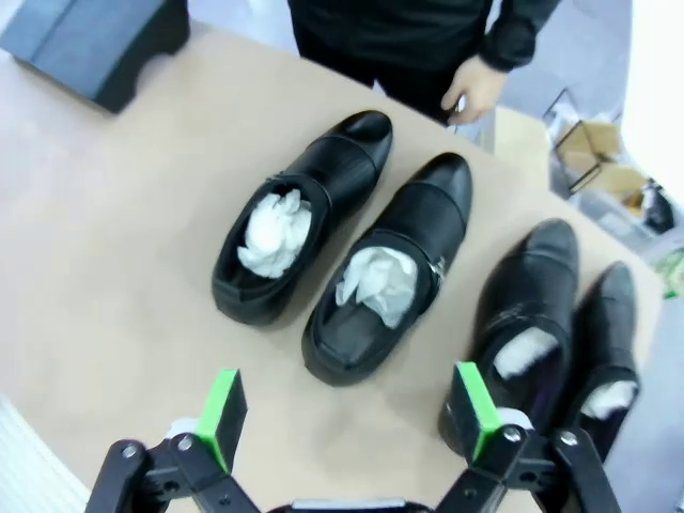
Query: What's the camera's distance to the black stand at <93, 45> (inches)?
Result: 15.5 in
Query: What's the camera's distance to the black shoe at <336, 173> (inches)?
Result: 13.8 in
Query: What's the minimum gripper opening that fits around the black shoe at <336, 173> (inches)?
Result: 2.8 in
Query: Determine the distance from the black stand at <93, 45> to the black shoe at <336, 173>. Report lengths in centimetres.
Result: 40.1 cm
